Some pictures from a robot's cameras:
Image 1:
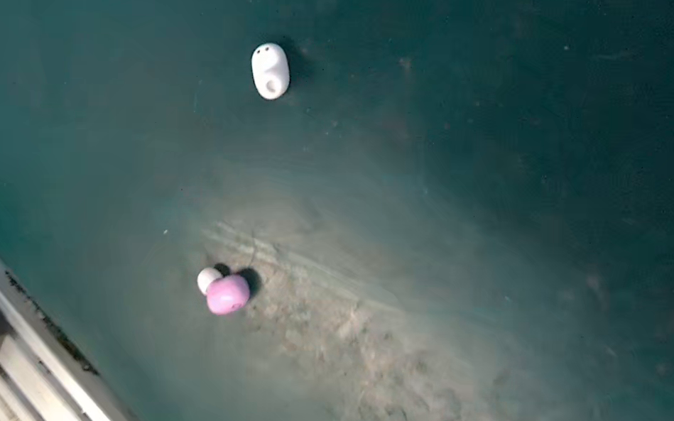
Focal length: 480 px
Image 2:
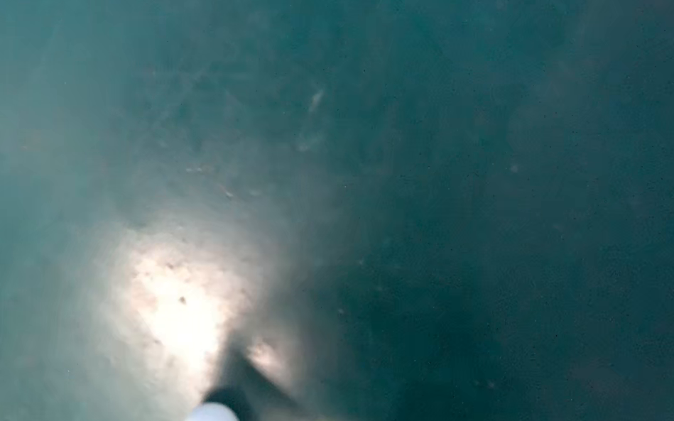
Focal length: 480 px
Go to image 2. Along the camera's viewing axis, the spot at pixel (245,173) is 4.3 inches out.
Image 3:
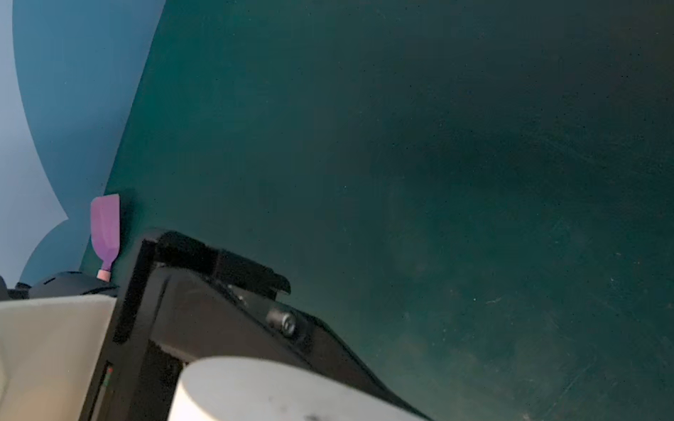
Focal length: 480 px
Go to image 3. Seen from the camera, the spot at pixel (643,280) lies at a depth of 13.6 inches.
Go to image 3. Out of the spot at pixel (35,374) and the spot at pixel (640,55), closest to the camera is the spot at pixel (35,374).
